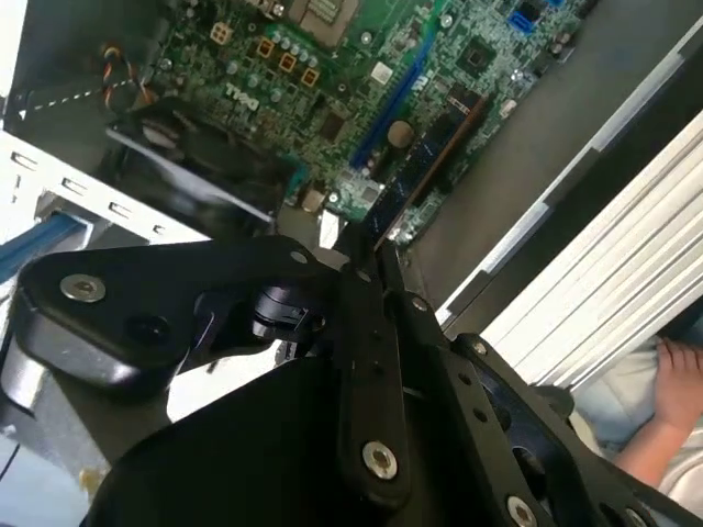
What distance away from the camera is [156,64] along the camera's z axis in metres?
0.319

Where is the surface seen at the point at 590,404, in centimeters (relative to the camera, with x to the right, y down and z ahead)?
(50.8, 30.1, 91.2)

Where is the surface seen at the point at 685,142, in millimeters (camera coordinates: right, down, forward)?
(148, -53, 190)

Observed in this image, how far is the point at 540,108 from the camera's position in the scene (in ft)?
0.990

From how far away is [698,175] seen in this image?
37.1cm

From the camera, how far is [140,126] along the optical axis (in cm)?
22.2

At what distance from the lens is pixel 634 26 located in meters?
0.251

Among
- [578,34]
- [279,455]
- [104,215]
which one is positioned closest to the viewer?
[279,455]

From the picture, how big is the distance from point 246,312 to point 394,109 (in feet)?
0.888

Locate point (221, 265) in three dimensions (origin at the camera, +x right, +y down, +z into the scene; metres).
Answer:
(-0.028, 0.001, 0.096)

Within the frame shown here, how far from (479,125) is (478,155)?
24 millimetres

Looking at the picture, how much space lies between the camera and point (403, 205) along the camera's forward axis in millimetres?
144

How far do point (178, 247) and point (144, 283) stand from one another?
0.017 m

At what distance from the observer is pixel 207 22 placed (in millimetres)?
304

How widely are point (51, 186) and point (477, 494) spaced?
0.220 metres

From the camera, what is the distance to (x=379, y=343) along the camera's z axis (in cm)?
8.9

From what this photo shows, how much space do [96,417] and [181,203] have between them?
17.2cm

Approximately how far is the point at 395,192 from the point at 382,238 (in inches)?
0.64

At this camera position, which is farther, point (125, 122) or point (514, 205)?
point (514, 205)

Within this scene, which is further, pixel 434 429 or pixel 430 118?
pixel 430 118

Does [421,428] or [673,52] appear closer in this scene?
[421,428]

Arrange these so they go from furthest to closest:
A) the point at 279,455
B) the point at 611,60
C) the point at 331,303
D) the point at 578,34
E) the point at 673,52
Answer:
the point at 578,34, the point at 611,60, the point at 673,52, the point at 331,303, the point at 279,455

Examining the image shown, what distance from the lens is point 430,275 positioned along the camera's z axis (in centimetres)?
33.0
